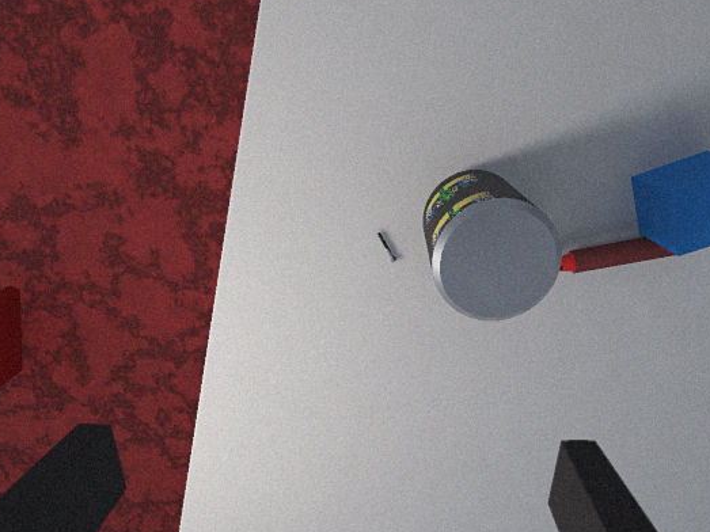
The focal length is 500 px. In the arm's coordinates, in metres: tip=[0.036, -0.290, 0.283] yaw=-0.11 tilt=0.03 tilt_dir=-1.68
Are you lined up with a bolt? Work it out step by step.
Bolt: pixel (387, 247)
Going straight down, the gripper lands at: (377, 194)
Error right in the picture ≈ 0.009 m
Error up in the picture ≈ -0.040 m
Picture right, in the arm's axes = (cos(yaw), sin(yaw)) = (cos(-0.11), sin(-0.11)) = (0.994, -0.110)
Picture up, in the arm's axes = (-sin(yaw), cos(yaw)) = (0.110, 0.994)
Move = error right × picture right + error up × picture up = 0.009 × (0.994, -0.110) + (-0.040) × (0.110, 0.994) = (0.005, -0.041) m
Target = tip + move = (0.036, -0.290) + (0.005, -0.041) = (0.041, -0.331) m
Distance to move = √(0.005² + (-0.041)²) = 0.041 m
Lined up (within 0.02 m)? 0.041 ≥ 0.02, so no
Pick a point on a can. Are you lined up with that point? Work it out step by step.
Can: pixel (489, 246)
Going straight down, the gripper lands at: (377, 194)
Error right in the picture ≈ 0.066 m
Error up in the picture ≈ -0.006 m
Picture right, in the arm's axes = (cos(yaw), sin(yaw)) = (cos(-0.11), sin(-0.11)) = (0.994, -0.110)
Picture up, in the arm's axes = (-sin(yaw), cos(yaw)) = (0.110, 0.994)
Move = error right × picture right + error up × picture up = 0.066 × (0.994, -0.110) + (-0.006) × (0.110, 0.994) = (0.065, -0.013) m
Target = tip + move = (0.036, -0.290) + (0.065, -0.013) = (0.101, -0.303) m
Distance to move = √(0.065² + (-0.013)²) = 0.066 m
Lined up (within 0.02 m)? 0.066 ≥ 0.02, so no
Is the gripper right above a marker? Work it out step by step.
Marker: pixel (612, 255)
Going straight down, the gripper lands at: (377, 194)
Error right in the picture ≈ 0.178 m
Error up in the picture ≈ -0.037 m
Picture right, in the arm's axes = (cos(yaw), sin(yaw)) = (cos(-0.11), sin(-0.11)) = (0.994, -0.110)
Picture up, in the arm's axes = (-sin(yaw), cos(yaw)) = (0.110, 0.994)
Move = error right × picture right + error up × picture up = 0.178 × (0.994, -0.110) + (-0.037) × (0.110, 0.994) = (0.173, -0.056) m
Target = tip + move = (0.036, -0.290) + (0.173, -0.056) = (0.209, -0.346) m
Distance to move = √(0.173² + (-0.056)²) = 0.182 m
Lined up (within 0.02 m)? 0.182 ≥ 0.02, so no
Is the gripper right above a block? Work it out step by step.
Block: pixel (699, 201)
Going straight down, the gripper lands at: (377, 194)
Error right in the picture ≈ 0.206 m
Error up in the picture ≈ 0.013 m
Picture right, in the arm's axes = (cos(yaw), sin(yaw)) = (cos(-0.11), sin(-0.11)) = (0.994, -0.110)
Picture up, in the arm's axes = (-sin(yaw), cos(yaw)) = (0.110, 0.994)
Move = error right × picture right + error up × picture up = 0.206 × (0.994, -0.110) + 0.013 × (0.110, 0.994) = (0.206, -0.010) m
Target = tip + move = (0.036, -0.290) + (0.206, -0.010) = (0.242, -0.300) m
Distance to move = √(0.206² + (-0.010)²) = 0.206 m
Lined up (within 0.02 m)? 0.206 ≥ 0.02, so no
